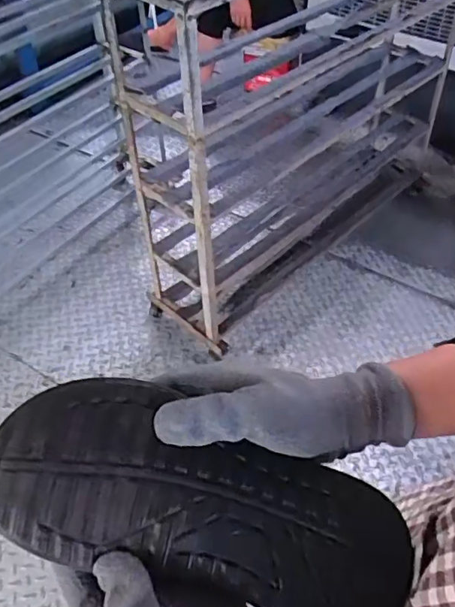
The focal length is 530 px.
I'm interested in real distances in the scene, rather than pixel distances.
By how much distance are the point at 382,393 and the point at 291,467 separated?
80mm

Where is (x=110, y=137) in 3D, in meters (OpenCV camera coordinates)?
(-0.497, -0.709, 2.247)

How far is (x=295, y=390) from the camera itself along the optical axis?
13.92 inches

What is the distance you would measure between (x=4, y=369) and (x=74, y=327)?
0.831 feet

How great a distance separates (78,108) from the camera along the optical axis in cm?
202.1

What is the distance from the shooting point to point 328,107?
169.5cm

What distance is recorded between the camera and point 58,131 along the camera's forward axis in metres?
2.051

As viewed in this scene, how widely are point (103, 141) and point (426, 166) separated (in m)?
1.455

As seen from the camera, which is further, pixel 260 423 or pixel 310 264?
pixel 310 264

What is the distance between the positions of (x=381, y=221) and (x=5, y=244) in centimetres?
150.4

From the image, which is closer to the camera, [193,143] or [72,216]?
[193,143]

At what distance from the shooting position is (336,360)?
5.697 ft

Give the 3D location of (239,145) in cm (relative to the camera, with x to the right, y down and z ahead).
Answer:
(3.8, -50.2, 165.5)

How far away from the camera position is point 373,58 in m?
1.970

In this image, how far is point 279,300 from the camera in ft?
6.123

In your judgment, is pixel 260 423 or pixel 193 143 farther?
pixel 193 143

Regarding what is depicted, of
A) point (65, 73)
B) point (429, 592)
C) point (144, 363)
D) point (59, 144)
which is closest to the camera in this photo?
point (429, 592)

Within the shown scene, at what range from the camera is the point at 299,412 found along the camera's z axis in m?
0.346

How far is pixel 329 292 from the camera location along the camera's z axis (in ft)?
6.267

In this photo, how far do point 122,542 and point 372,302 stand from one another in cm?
163.3

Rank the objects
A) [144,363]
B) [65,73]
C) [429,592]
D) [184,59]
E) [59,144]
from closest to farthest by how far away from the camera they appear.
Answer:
1. [429,592]
2. [184,59]
3. [144,363]
4. [65,73]
5. [59,144]

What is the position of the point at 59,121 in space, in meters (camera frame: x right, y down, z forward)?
(-0.638, -0.695, 2.005)

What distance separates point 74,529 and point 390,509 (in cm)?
19.6
